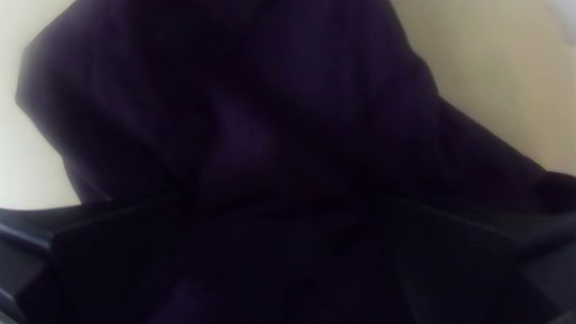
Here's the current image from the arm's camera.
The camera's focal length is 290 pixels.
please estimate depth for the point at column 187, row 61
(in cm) 9.4cm from the camera.
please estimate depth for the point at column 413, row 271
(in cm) 7.8cm from the camera.
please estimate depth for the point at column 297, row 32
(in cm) 9.5cm from the camera.
